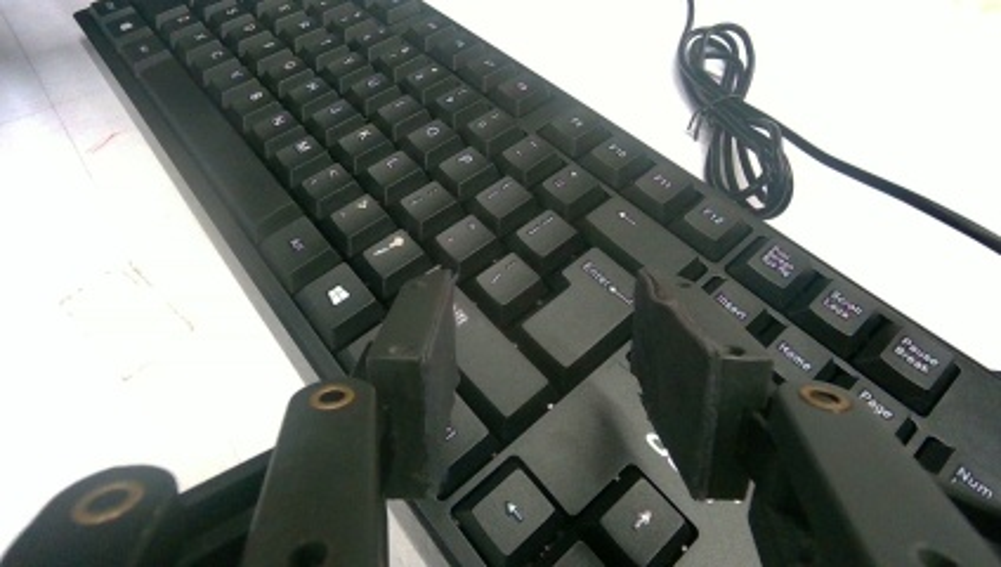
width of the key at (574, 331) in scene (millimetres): 20
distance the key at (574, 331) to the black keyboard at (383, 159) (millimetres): 87
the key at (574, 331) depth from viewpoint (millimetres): 131
